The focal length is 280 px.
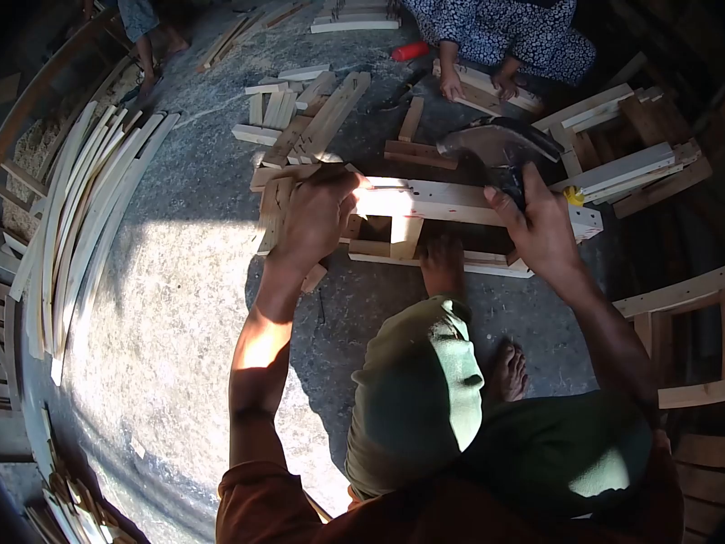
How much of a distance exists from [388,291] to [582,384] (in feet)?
1.897

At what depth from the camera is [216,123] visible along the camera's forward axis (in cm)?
88.0

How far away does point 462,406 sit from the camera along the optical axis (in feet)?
0.522

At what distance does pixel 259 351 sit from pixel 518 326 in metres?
0.564

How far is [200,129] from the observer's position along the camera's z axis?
0.888 meters

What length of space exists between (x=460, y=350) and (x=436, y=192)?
0.765 feet

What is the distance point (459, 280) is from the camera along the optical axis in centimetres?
54.2

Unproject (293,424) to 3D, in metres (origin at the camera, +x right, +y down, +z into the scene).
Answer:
(-0.160, 0.347, 0.556)

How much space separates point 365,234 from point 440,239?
17.3 cm

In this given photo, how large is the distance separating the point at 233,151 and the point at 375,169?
50.6 cm

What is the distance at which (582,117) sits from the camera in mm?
573

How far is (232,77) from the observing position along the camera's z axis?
0.996m

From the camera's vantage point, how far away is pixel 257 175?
73.3cm

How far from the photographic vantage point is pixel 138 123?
0.939m

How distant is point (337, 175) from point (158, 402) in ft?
2.671

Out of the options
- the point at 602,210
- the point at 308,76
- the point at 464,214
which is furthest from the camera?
the point at 308,76

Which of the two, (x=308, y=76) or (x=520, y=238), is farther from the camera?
(x=308, y=76)

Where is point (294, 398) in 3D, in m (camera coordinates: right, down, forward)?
(-0.157, 0.287, 0.574)

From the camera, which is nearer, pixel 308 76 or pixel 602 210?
pixel 602 210

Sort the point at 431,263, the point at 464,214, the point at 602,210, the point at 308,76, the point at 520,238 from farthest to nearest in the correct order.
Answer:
the point at 308,76 → the point at 602,210 → the point at 431,263 → the point at 464,214 → the point at 520,238

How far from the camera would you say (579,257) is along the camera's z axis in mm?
219

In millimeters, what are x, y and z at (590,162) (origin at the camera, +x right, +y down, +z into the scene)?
(716, -350, 610)
